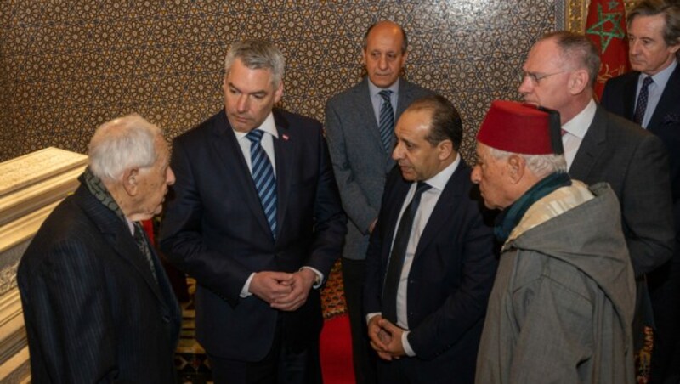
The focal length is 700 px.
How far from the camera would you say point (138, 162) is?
91.1 inches

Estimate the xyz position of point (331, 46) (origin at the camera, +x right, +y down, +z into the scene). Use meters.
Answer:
(-0.08, -1.28, 6.14)

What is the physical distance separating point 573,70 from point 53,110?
5333 mm

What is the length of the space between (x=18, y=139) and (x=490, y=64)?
15.0ft

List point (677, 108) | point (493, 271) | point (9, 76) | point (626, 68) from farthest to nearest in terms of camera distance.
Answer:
point (9, 76) > point (626, 68) > point (677, 108) > point (493, 271)

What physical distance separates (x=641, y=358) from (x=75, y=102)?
533 centimetres

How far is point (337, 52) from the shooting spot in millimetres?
6137

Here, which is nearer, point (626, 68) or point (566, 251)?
point (566, 251)

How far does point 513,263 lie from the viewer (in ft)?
6.82

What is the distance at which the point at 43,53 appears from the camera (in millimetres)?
6621

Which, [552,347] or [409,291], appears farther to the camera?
[409,291]

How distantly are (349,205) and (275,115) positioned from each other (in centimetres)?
83

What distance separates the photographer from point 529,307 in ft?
6.65

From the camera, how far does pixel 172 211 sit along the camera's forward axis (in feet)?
9.92

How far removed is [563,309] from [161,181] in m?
1.39

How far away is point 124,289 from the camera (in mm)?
2242

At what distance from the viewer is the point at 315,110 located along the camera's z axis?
630 centimetres

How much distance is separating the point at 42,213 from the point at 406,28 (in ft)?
12.4

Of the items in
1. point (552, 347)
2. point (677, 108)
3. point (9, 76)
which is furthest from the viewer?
point (9, 76)

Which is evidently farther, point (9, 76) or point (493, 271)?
point (9, 76)

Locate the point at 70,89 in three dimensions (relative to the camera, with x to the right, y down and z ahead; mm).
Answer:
(-2573, -976, 6652)

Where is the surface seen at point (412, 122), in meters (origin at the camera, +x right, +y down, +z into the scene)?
(0.31, -0.29, 2.94)

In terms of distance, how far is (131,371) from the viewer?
2.29 metres
